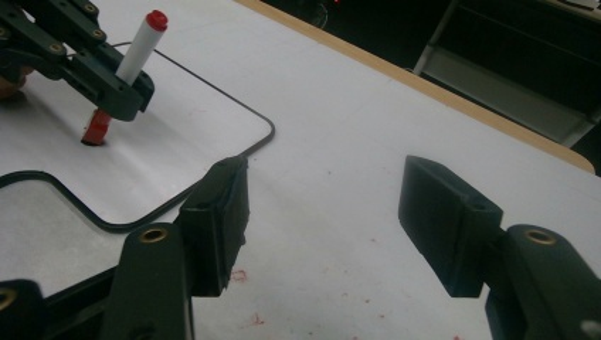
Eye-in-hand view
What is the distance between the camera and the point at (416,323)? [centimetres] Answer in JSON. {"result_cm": 18.3}
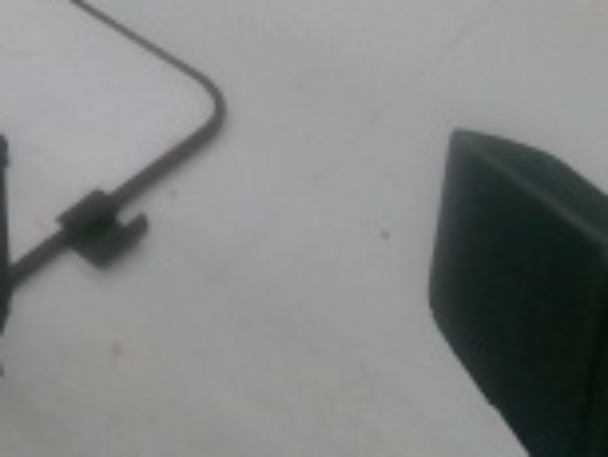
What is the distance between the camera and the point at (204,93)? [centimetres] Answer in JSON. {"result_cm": 27.7}
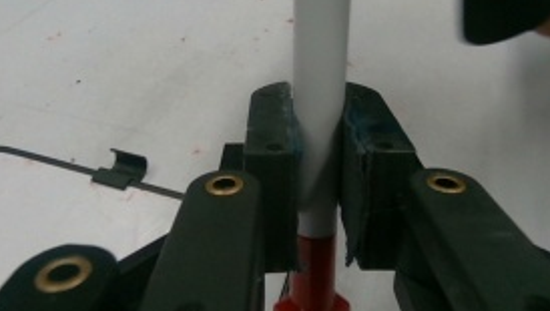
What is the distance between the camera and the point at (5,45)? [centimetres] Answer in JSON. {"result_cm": 27.2}
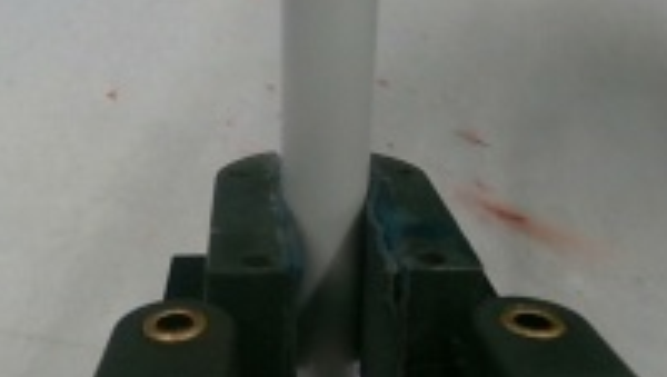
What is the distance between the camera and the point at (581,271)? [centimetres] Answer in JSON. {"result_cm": 18.3}
